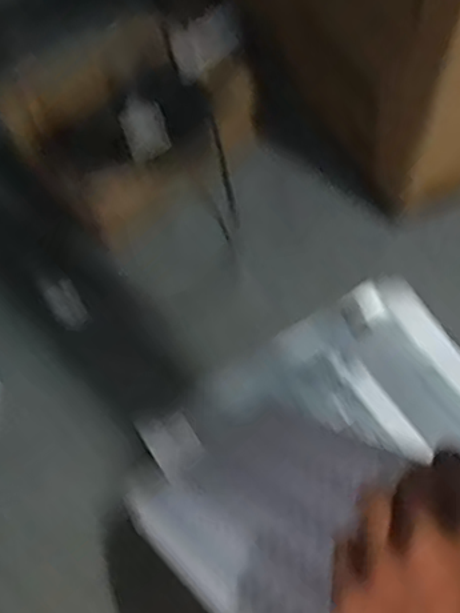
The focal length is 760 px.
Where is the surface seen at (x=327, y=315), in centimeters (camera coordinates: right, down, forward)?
(9.1, 0.9, 70.5)

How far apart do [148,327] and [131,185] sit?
0.155 meters

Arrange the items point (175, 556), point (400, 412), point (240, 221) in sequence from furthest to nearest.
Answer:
point (240, 221)
point (400, 412)
point (175, 556)

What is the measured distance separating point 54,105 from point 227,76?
17.6 centimetres

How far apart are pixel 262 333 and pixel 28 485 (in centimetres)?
24.5

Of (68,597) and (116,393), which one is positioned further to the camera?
(116,393)

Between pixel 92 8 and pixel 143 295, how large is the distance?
358 millimetres

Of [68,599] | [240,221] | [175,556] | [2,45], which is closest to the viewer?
[175,556]

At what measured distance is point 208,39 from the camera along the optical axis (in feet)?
2.627

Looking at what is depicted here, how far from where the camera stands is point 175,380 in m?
0.667

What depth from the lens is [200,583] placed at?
409 millimetres

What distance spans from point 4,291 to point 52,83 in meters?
0.227

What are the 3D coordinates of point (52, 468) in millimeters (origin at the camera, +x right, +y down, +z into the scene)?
(-146, 134, 620)

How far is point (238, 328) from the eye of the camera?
2.285 feet

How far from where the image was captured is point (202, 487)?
1.572 feet

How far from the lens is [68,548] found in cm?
57.8

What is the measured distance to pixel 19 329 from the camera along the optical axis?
2.246 ft

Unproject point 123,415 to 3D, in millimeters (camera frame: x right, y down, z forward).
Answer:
(-92, 94, 650)

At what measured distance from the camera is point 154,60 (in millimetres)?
800

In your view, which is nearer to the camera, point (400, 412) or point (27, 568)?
point (27, 568)

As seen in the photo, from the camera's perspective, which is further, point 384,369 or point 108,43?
point 108,43

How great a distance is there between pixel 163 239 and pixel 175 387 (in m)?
0.163

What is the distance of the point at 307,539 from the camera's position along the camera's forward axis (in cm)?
39.3
